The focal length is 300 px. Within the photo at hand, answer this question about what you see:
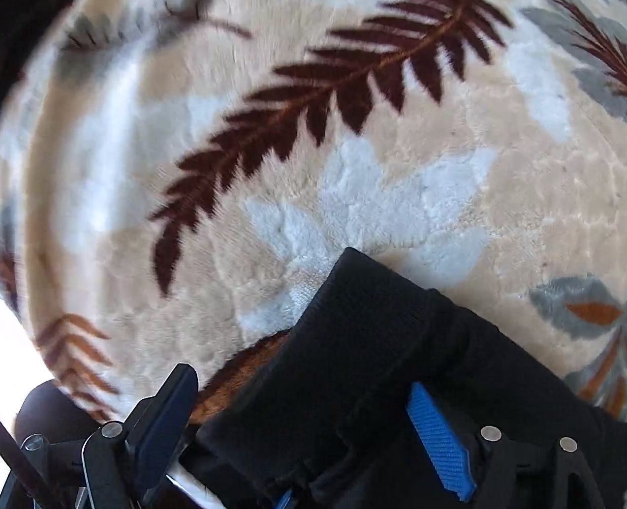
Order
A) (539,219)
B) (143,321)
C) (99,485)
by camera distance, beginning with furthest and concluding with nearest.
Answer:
(143,321) > (539,219) > (99,485)

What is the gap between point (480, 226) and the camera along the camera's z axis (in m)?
0.104

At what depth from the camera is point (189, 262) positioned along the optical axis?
11.8 centimetres

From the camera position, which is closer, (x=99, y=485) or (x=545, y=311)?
(x=99, y=485)

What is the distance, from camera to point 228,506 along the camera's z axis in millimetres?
120

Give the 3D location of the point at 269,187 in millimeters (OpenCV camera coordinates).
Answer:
(-17, -26, 114)

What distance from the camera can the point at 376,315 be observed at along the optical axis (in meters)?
0.102

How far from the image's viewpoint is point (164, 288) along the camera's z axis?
0.119 m

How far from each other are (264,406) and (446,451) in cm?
6.9

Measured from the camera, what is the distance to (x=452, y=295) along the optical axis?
4.22 inches

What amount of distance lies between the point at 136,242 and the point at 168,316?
36 mm

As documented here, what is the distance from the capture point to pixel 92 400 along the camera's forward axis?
13.4 centimetres

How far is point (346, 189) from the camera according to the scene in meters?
0.111

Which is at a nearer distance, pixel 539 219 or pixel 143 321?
pixel 539 219

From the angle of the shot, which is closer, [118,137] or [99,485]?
[99,485]

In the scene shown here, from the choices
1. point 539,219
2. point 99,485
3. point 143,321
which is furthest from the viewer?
point 143,321

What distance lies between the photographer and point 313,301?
0.108 m

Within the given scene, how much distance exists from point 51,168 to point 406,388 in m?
0.218

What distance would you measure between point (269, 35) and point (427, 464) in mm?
196

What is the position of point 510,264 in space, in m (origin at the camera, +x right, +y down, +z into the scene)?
(0.079, 0.002, 0.103)

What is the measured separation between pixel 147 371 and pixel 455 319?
13.8 centimetres

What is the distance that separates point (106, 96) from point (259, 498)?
0.745 ft

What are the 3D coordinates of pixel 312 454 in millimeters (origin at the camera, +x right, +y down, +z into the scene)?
(1, 79, 101)
